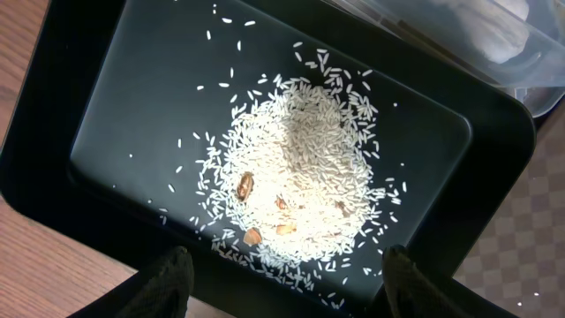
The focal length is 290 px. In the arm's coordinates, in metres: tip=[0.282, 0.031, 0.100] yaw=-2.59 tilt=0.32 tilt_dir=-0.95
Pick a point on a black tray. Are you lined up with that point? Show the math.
Black tray: pixel (85, 207)
Where the gripper would land: (286, 188)
Gap right in the image ≈ -0.142 m
Gap up in the image ≈ -0.016 m
Image right, in the arm's axes = (cos(yaw), sin(yaw)) = (cos(-2.59), sin(-2.59)) = (-0.852, -0.524)
Image up, in the arm's axes = (-sin(yaw), cos(yaw)) = (0.524, -0.852)
Move = gap right × image right + gap up × image up = -0.142 × (-0.852, -0.524) + (-0.016) × (0.524, -0.852) = (0.113, 0.088) m
Goal = tip + move = (0.282, 0.031) + (0.113, 0.088) = (0.395, 0.119) m
Distance to move = √(0.113² + 0.088²) = 0.143 m
Lined up (within 0.02 m)? 0.143 ≥ 0.02, so no
